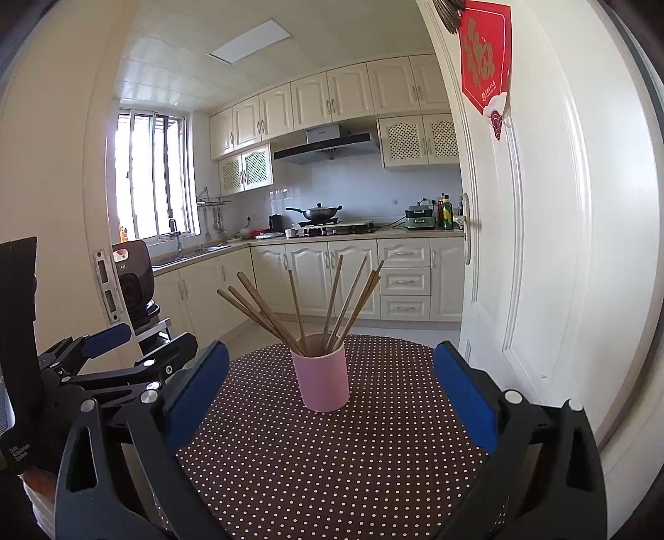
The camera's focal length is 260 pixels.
[request] How far from the camera would you say the stand located at (156,336) is? [inches]
[reply] 34.6 inches
[request] How far is the cup located at (324,380) from the stand located at (156,336)? [inches]
[reply] 36.3 inches
[request] Out of the spot at pixel (338,440) and the spot at pixel (469,194), which is closer in?
[reply] the spot at pixel (338,440)
[request] Give me the depth of the cup located at (324,380). [inches]
[reply] 13.2 inches
[request] How far is the spot at pixel (435,330) from where the picture was taken? [inches]
[reply] 72.4 inches
[request] distance from camera to the spot at pixel (214,82)? [inches]
[reply] 64.7 inches
[request] Judging from the image, how far is the spot at pixel (383,347) from the spot at pixel (338,440)? [inches]
[reply] 10.2 inches
